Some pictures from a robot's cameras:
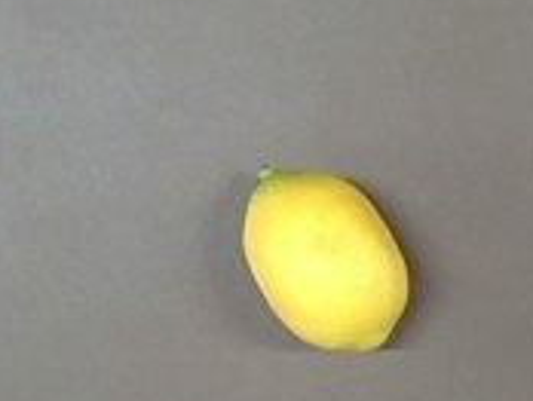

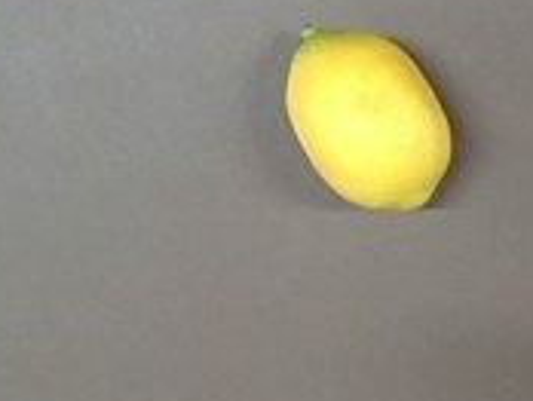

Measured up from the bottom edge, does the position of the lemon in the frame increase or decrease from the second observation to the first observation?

decrease

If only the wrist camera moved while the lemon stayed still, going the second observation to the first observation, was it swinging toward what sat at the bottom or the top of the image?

the top

